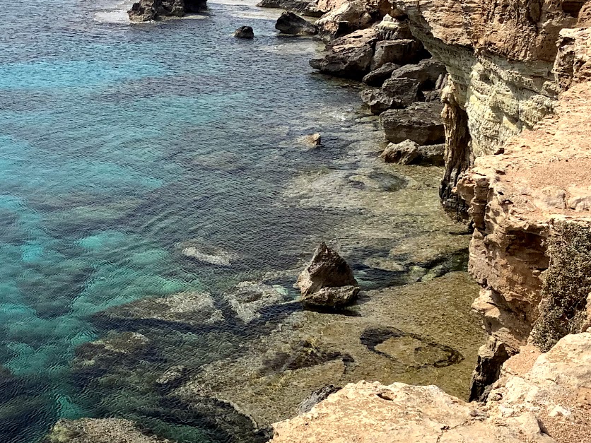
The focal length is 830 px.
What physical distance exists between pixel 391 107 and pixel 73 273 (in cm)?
1732

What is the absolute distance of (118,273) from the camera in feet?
67.9

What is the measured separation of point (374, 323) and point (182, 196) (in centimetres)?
905

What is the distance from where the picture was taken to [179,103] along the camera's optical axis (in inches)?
1373

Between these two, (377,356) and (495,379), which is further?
(377,356)

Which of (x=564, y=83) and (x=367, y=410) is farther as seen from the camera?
(x=564, y=83)

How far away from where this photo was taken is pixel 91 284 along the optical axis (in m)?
20.2

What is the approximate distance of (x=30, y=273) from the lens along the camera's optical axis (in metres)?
20.6

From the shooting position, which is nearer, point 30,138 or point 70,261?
point 70,261

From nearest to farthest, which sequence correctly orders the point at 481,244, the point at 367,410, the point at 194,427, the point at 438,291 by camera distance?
the point at 367,410 < the point at 481,244 < the point at 194,427 < the point at 438,291

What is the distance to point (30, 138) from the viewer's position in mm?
29981

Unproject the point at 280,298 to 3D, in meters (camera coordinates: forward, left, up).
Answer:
(19.82, 0.37, -1.86)

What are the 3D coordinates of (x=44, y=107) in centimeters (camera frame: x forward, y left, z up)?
(3351, 1028, 465)

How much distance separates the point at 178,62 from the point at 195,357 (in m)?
26.7

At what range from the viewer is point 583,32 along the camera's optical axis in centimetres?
1805

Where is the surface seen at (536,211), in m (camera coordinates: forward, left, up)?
(10.95, -3.09, 0.11)

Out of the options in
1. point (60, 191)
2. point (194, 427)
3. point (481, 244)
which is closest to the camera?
point (481, 244)

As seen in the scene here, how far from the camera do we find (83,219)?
23692 millimetres

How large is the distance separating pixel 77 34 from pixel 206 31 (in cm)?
745

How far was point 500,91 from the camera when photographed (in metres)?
21.3

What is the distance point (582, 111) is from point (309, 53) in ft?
104

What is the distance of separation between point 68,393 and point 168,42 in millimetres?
32210

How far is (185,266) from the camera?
21.2m
